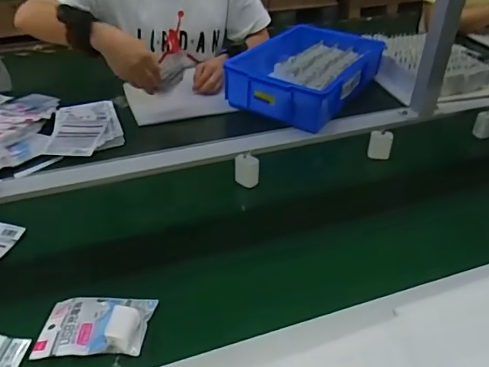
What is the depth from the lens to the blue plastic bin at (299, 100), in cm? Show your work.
Opposite edges: (224, 70), (378, 70)
Real size across the line of sight ≈ 36.3 cm
Size in pixels = 378 − 224 = 154 px
Focal length ≈ 470 px
Distance = focal length × real size ÷ size in pixels = 470 × 36.3 ÷ 154 = 110.8 cm
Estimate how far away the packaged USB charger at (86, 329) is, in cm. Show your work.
Opposite edges: (29, 359), (158, 300)
Real size across the line of sight ≈ 17.5 cm
Size in pixels = √((158 − 29)² + (359 − 300)²) = 142 px
Distance = focal length × real size ÷ size in pixels = 470 × 17.5 ÷ 142 = 57.9 cm
